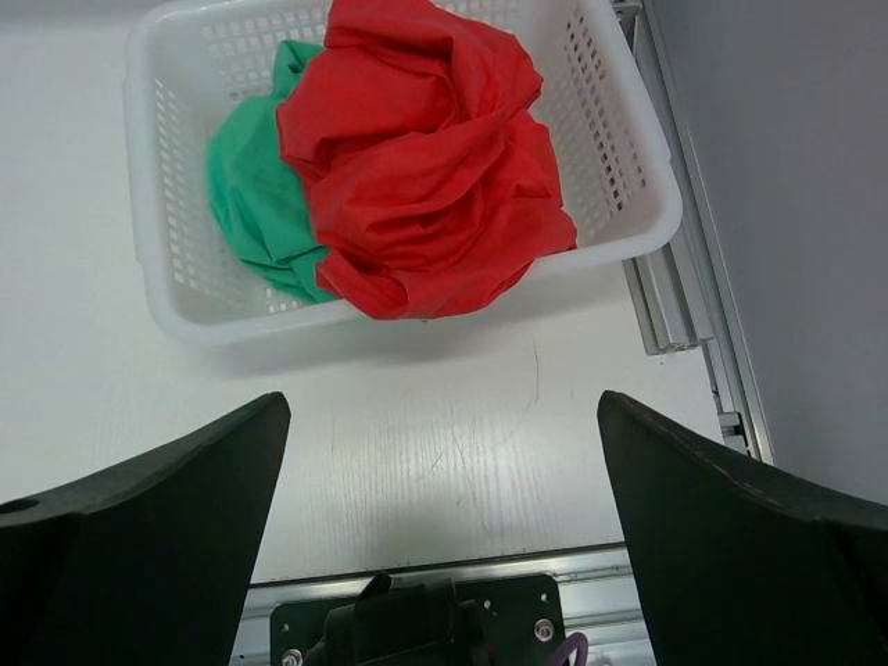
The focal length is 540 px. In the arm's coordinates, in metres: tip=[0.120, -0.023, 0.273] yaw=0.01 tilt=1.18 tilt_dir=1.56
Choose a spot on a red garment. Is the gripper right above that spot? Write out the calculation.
Red garment: pixel (423, 153)
Where the gripper would land: (433, 467)
Gap right in the picture ≈ -0.007 m
Gap up in the picture ≈ 0.168 m
Picture right, in the arm's axes = (cos(yaw), sin(yaw)) = (cos(0.01), sin(0.01)) = (1.000, 0.010)
Picture up, in the arm's axes = (-sin(yaw), cos(yaw)) = (-0.010, 1.000)
Move = gap right × picture right + gap up × picture up = -0.007 × (1.000, 0.010) + 0.168 × (-0.010, 1.000) = (-0.009, 0.168) m
Target = tip + move = (0.120, -0.023) + (-0.009, 0.168) = (0.111, 0.145) m
Distance to move = √((-0.009)² + 0.168²) = 0.168 m
Lined up (within 0.02 m)? 0.168 ≥ 0.02, so no
